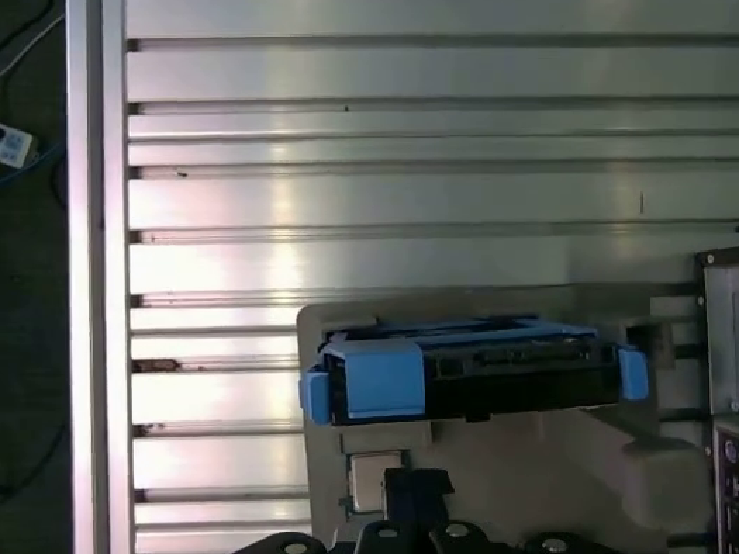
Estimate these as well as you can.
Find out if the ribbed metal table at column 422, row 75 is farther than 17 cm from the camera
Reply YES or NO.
YES.
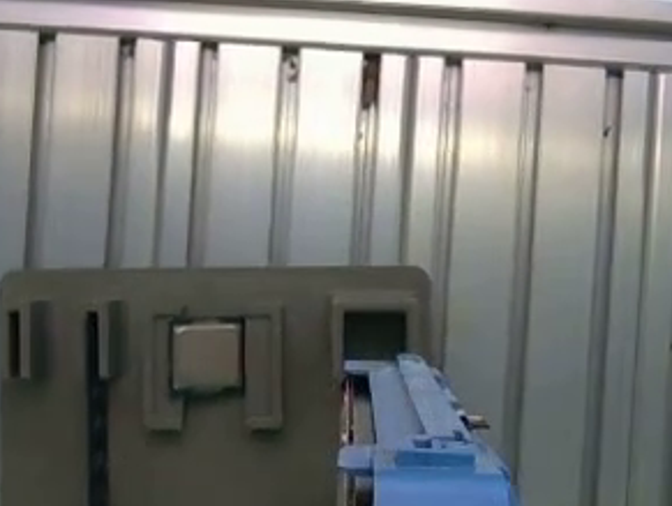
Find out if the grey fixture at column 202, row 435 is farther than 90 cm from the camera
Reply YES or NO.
NO.
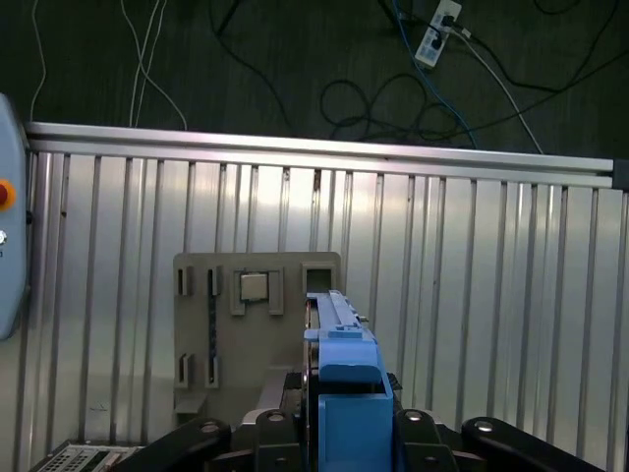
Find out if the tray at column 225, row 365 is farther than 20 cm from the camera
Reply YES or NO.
YES.
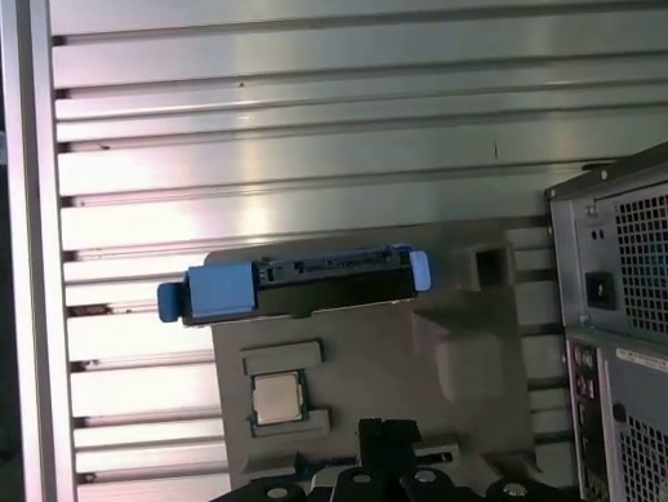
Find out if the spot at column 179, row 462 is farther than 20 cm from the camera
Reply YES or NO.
YES.
